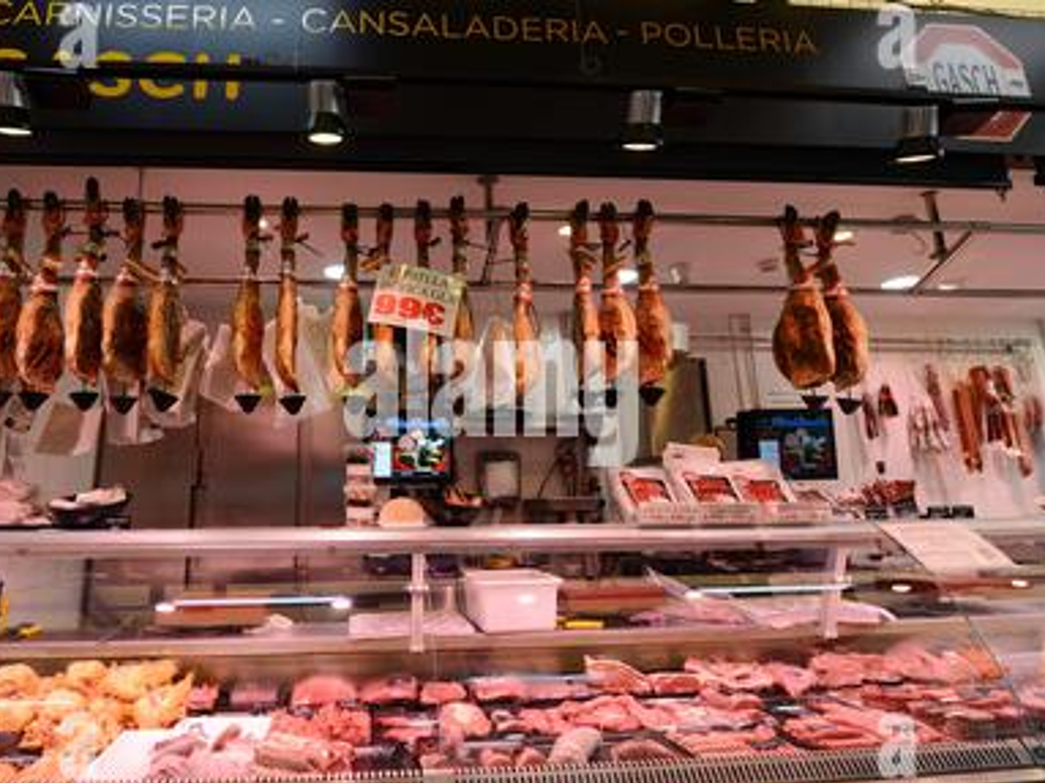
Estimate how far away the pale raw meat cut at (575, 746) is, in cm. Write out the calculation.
Edges: (551, 746), (600, 746)
Actual size ≈ 16.5 cm
Apparent size = 600 - 551 = 49 px
Focal length ≈ 650 px
Depth = focal length · actual size / apparent size = 650 · 16.5 / 49 = 218.9 cm
